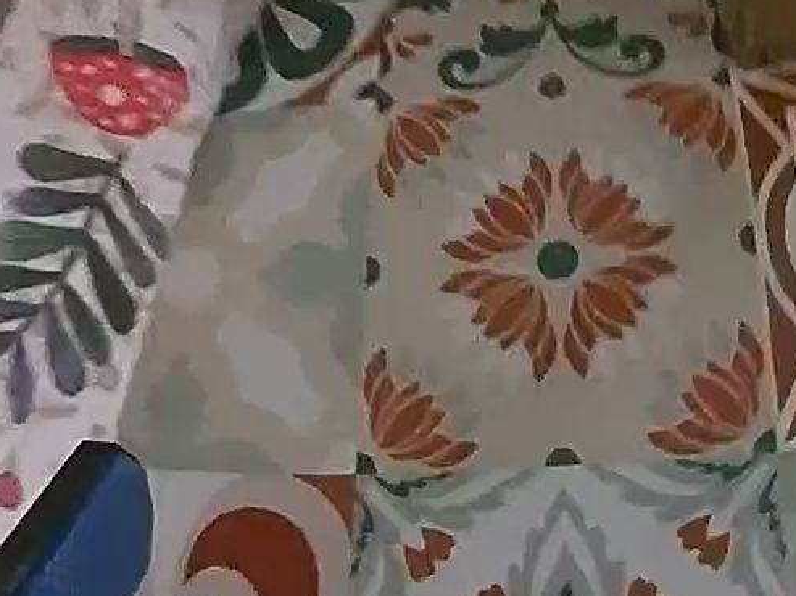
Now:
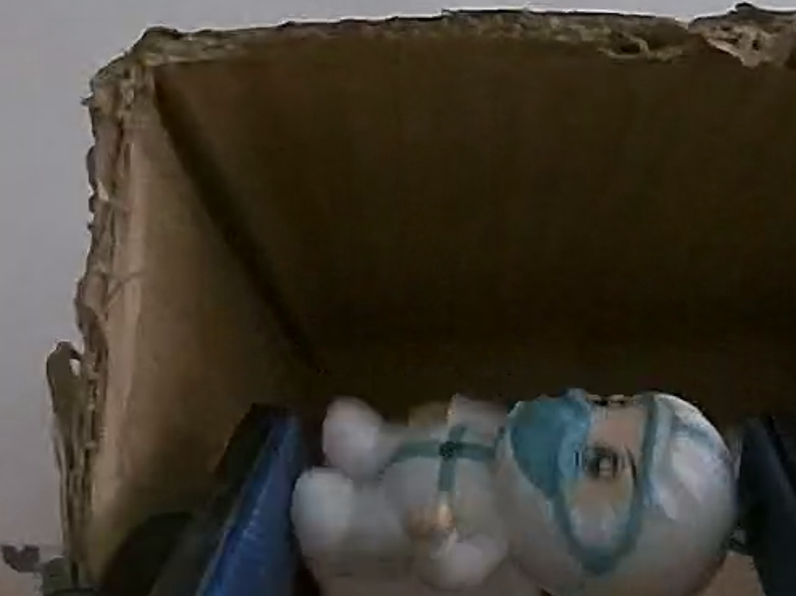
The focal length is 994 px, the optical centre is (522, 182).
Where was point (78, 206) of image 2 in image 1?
out of view
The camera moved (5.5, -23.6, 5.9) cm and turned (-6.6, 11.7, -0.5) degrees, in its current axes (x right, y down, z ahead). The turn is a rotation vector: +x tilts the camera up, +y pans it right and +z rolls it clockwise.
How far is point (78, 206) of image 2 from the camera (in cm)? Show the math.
Match in image 1: out of view, so can't triangulate
Depth by eye ≈ 26.5 cm
